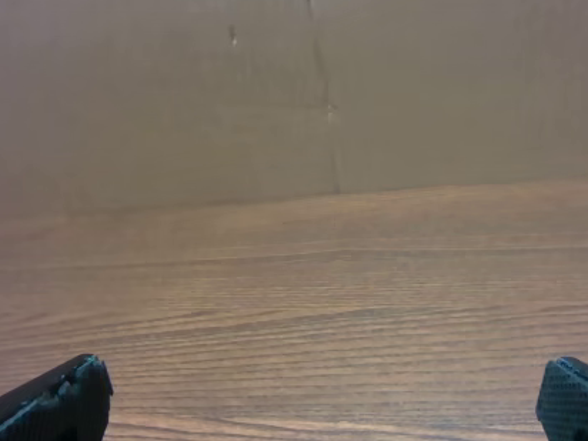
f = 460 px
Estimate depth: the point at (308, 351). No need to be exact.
37 centimeters
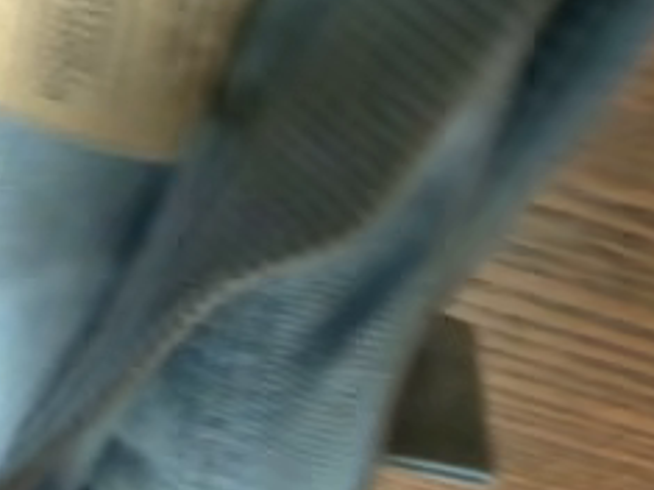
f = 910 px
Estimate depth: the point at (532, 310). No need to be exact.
15 centimeters
